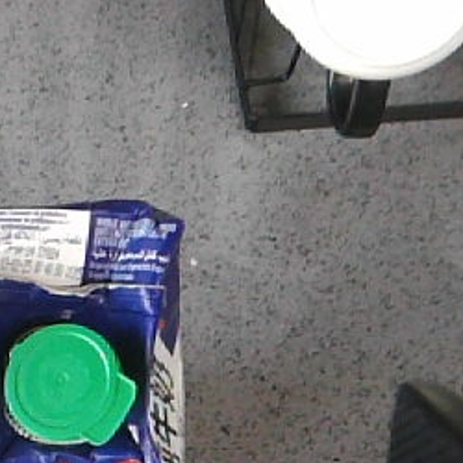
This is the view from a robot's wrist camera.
> To centre the green cap located at [67, 387] by extending the frame, which side should I extend, right or left?
left
> If this image were split down the middle into two tiles, which tile would lack the green cap located at [67, 387], left or right?
right
